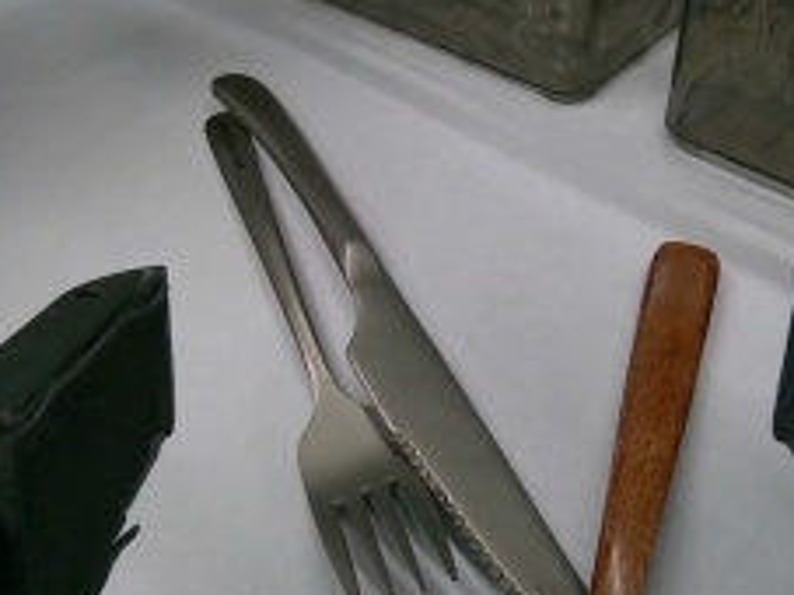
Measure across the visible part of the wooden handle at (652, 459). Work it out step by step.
Physical size ≈ 1.3 cm
Edge pixels: (613, 451), (678, 465)
Apparent size = √((678 − 613)² + (465 − 451)²) = 66 px
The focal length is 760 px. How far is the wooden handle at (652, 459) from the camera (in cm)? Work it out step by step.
Distance = focal length × physical size / apparent size = 760 × 1.3 / 66 = 15.0 cm
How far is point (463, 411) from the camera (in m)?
0.168
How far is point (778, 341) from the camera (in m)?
0.173
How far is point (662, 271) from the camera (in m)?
0.185
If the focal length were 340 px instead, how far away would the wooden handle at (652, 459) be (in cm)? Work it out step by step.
Distance = focal length × physical size / apparent size = 340 × 1.3 / 66 = 6.7 cm
